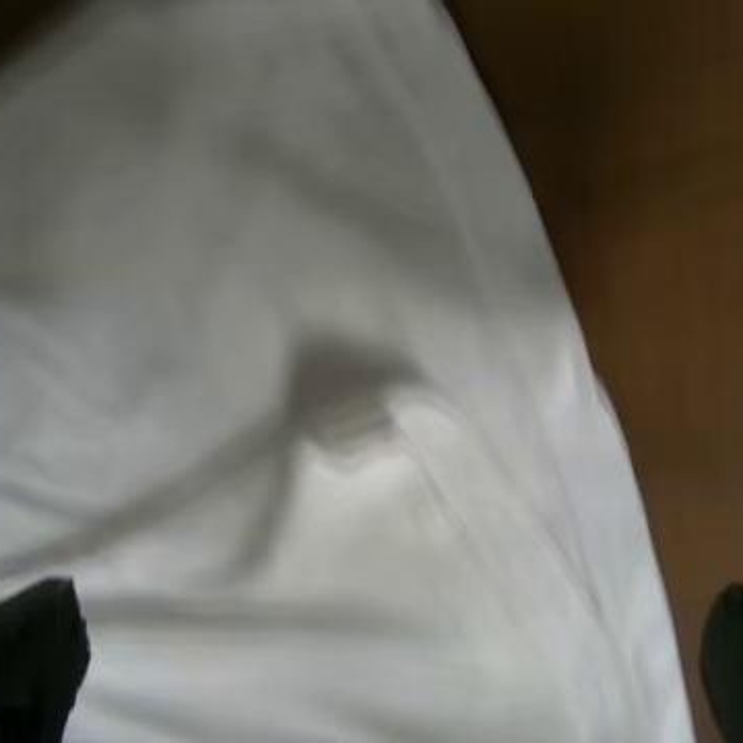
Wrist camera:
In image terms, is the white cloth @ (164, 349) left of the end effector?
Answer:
yep
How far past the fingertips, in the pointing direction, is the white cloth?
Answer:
around 15.0 cm
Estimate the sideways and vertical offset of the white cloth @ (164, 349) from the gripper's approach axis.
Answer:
8.4 cm left / 2.3 cm down
